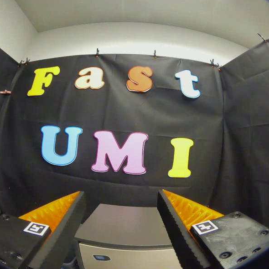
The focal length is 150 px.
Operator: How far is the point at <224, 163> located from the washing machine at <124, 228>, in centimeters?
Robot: 85.8 centimeters
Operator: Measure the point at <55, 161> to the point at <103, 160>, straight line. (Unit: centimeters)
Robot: 35.5 centimeters
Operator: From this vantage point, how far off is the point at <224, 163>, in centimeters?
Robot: 90.4 centimeters
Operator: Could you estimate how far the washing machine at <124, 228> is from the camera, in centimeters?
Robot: 37.9 centimeters
